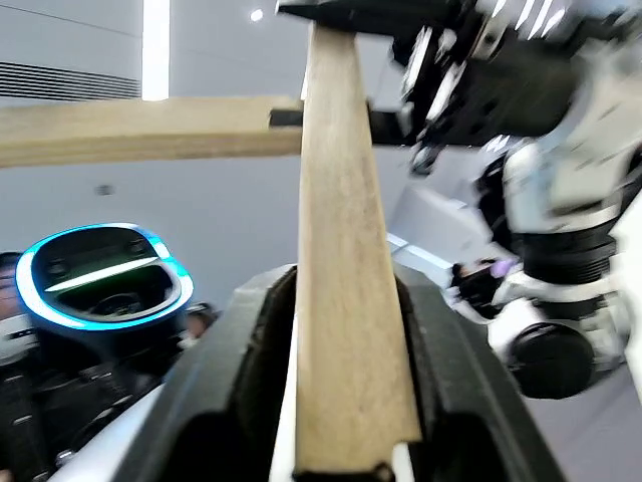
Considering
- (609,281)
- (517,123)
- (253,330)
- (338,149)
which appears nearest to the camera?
(253,330)

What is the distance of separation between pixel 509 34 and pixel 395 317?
140mm

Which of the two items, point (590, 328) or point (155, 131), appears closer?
point (155, 131)

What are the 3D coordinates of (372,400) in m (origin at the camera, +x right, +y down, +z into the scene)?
(0.009, 0.029, 0.063)

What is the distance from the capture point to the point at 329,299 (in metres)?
0.075

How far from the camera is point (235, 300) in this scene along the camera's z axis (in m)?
0.075

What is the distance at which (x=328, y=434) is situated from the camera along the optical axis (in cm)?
6.0

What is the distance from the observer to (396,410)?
2.43 inches

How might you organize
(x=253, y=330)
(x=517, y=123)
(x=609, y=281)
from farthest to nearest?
1. (x=609, y=281)
2. (x=517, y=123)
3. (x=253, y=330)

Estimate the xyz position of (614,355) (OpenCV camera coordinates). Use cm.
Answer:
(22.2, 7.7, 23.5)

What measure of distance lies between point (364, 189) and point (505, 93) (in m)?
0.095

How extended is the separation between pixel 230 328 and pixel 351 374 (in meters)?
0.028

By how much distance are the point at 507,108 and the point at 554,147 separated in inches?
1.95

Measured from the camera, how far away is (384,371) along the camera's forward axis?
66 millimetres

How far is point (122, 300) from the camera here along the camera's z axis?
0.258 m

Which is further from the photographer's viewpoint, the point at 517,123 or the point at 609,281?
the point at 609,281

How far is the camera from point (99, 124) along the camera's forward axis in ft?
0.517

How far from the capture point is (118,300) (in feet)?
0.843

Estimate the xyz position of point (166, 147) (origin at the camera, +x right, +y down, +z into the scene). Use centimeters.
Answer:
(-8.6, -5.7, 15.8)

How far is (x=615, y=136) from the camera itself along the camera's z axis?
16.1cm

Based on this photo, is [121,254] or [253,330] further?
[121,254]

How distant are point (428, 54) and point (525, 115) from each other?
57 millimetres

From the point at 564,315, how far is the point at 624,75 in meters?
0.168
